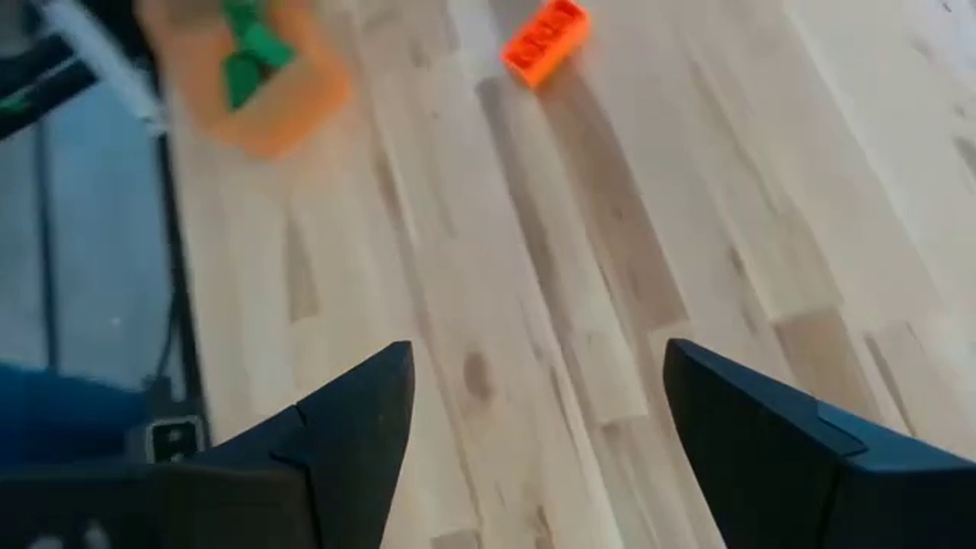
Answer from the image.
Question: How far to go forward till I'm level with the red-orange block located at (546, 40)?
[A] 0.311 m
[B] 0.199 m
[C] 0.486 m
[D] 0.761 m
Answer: [A] 0.311 m

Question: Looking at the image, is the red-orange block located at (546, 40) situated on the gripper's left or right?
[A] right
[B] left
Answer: [A] right

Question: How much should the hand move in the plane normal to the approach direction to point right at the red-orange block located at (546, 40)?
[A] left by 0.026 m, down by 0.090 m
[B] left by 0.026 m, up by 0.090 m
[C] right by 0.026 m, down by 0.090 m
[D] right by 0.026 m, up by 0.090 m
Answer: [D] right by 0.026 m, up by 0.090 m

